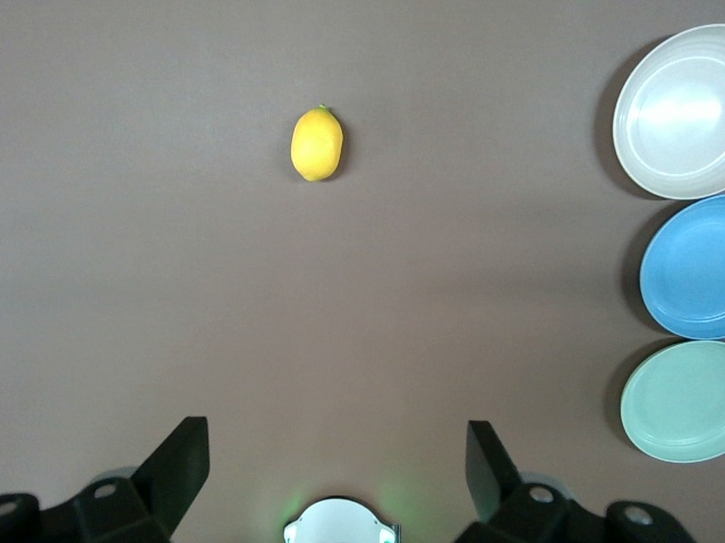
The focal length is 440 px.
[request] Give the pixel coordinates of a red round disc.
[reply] Red round disc not found
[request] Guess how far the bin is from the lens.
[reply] Not visible
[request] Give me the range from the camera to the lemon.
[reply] 53 cm
